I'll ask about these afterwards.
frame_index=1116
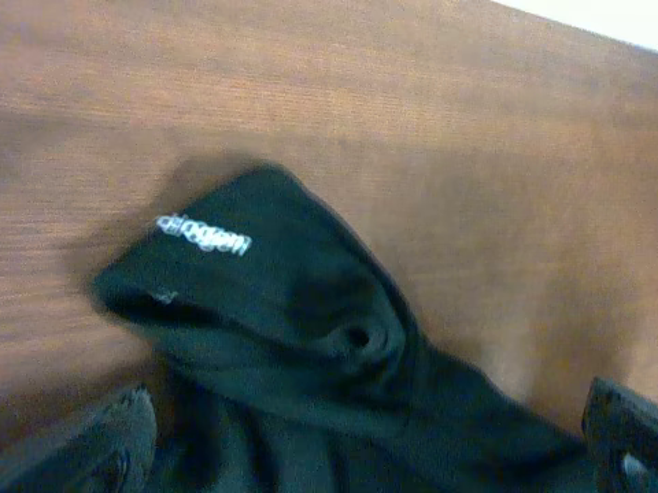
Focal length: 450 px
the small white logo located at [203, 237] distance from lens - 209 millimetres
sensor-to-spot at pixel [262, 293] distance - 211 millimetres
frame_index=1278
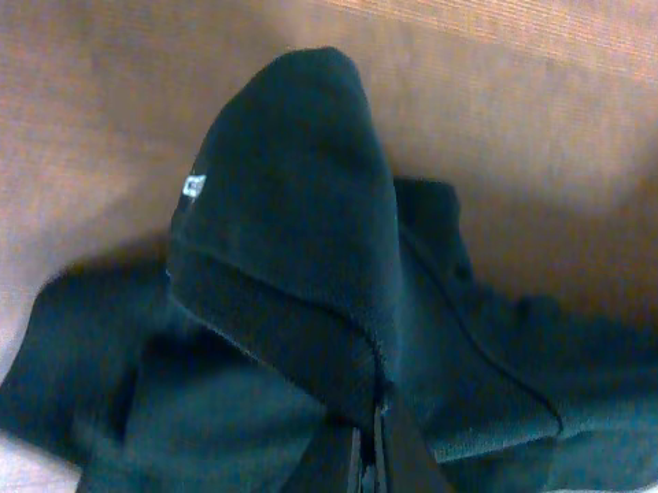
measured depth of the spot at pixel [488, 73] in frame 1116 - 355 millimetres
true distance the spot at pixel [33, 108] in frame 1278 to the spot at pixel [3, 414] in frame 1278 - 139 millimetres
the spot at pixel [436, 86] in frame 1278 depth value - 251 millimetres
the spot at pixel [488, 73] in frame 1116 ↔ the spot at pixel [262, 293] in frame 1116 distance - 273 millimetres
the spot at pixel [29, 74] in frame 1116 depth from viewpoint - 222 millimetres
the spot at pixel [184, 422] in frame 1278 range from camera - 224 millimetres
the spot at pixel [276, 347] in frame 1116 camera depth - 208 millimetres
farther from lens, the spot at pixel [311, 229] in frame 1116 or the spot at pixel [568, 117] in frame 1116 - The spot at pixel [568, 117] in frame 1116
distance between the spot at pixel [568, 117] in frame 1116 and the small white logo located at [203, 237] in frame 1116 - 346 millimetres
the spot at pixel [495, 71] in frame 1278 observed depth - 257 millimetres
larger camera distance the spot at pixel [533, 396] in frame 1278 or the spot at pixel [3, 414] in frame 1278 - The spot at pixel [533, 396] in frame 1278
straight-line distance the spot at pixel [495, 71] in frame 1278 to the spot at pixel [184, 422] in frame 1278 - 258 millimetres
